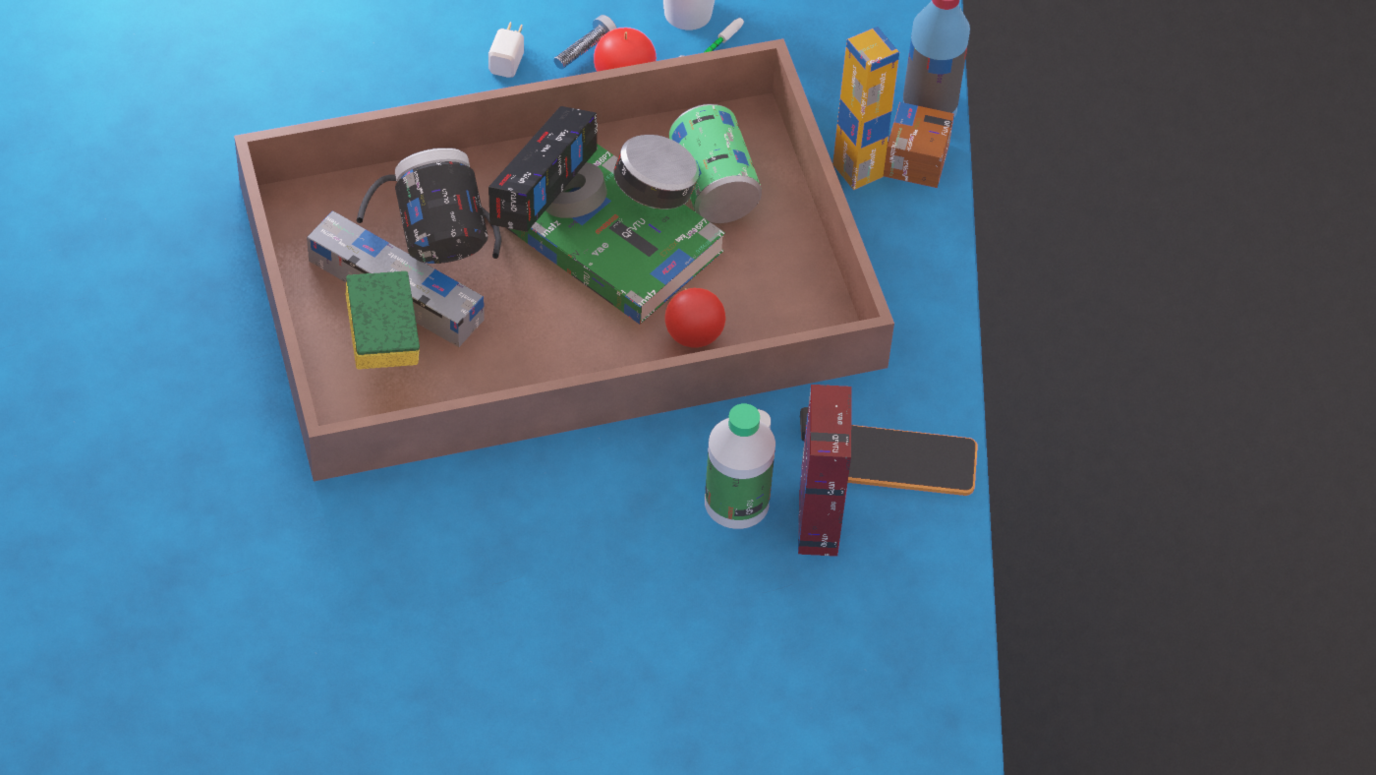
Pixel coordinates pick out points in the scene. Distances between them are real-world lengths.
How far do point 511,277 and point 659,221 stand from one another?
0.546 ft

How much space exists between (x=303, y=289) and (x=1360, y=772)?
4.481ft

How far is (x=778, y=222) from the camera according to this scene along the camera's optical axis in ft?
11.24

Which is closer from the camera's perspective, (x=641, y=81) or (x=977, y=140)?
(x=641, y=81)

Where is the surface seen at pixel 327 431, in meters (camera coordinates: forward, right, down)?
(3.152, -0.352, 0.043)

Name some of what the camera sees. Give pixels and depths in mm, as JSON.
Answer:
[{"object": "box", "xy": [865, 107], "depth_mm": 3354}, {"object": "plug", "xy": [506, 52], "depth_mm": 3511}]

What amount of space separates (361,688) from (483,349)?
16.47 inches

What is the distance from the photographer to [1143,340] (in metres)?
4.12

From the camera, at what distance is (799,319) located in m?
3.35

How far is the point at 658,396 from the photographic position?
3250mm

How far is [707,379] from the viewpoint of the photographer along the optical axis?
127.89 inches

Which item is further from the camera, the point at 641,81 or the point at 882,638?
the point at 641,81

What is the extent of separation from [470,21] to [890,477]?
75.8 centimetres

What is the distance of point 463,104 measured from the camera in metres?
3.41

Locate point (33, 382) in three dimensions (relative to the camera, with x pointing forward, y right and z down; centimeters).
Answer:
(326.6, -66.3, -0.5)

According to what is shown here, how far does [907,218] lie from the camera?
343.9 cm

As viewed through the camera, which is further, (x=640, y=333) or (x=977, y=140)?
(x=977, y=140)

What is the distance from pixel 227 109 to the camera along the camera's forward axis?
3494 millimetres
